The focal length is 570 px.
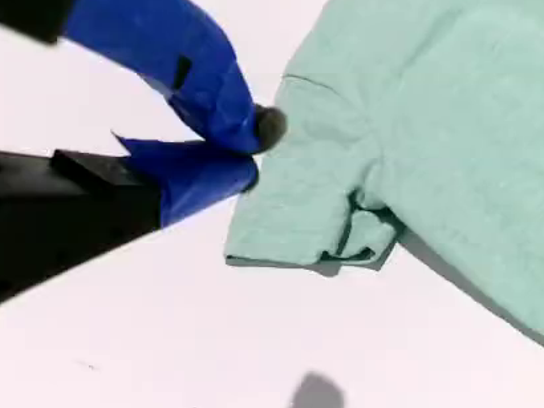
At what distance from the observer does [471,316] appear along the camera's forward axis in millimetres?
168

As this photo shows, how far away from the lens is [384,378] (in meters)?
0.173

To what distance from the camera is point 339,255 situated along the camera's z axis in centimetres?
20.5

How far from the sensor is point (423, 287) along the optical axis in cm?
18.1

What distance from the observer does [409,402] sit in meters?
0.165

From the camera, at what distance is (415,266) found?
0.187 metres

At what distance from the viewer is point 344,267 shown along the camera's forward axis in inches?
7.98
